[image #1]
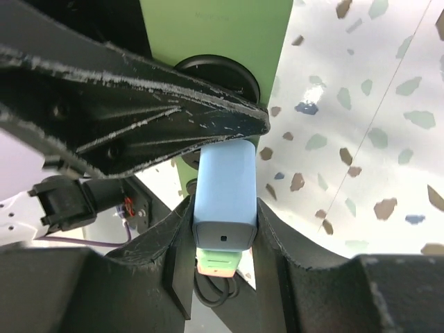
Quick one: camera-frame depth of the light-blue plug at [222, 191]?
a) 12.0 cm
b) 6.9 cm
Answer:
a
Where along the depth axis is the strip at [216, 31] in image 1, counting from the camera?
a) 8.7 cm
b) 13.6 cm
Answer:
a
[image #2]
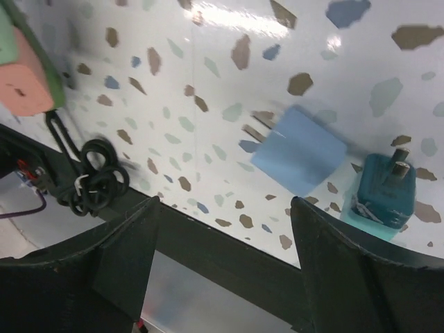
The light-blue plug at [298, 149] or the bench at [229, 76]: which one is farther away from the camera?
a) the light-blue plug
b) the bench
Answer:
b
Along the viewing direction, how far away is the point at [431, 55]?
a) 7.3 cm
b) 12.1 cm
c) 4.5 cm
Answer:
b
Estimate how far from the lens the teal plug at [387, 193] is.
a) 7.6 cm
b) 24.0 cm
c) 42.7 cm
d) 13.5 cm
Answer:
d
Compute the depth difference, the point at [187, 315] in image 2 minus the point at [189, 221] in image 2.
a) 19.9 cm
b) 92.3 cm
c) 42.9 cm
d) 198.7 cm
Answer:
a
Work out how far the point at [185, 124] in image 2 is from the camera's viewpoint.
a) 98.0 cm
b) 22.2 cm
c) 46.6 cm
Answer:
b
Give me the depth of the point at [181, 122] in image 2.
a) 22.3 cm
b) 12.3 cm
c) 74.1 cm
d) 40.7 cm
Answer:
a
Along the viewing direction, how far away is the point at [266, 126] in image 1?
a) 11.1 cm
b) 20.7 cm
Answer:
a
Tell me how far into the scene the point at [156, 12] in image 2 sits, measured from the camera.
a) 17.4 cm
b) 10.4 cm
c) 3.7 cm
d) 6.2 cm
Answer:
a
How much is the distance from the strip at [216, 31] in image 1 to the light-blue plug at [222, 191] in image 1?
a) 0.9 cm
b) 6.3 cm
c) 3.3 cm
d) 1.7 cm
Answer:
b
